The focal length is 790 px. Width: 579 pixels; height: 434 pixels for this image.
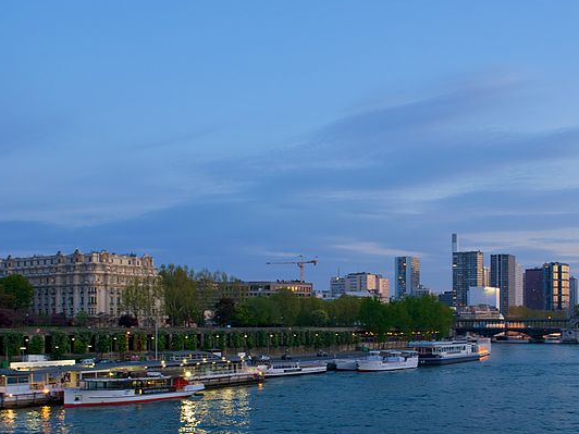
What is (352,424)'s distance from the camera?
232 feet

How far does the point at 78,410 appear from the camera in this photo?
262 ft

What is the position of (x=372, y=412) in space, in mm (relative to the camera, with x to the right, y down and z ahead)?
(8295, 19535, 78572)

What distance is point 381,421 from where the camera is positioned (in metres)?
72.6

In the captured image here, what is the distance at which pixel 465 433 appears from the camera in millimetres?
65566

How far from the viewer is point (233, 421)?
240 ft

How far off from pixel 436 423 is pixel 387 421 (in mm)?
4539

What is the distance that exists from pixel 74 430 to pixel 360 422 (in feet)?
81.5

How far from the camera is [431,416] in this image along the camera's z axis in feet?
249

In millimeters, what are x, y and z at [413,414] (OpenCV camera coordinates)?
(12072, 19391, 76915)

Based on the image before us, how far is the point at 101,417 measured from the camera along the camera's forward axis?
75313mm

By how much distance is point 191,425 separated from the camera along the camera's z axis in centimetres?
7023

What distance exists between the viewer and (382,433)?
6603 cm

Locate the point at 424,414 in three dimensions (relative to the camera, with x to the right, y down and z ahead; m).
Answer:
(13.23, 19.38, 76.79)
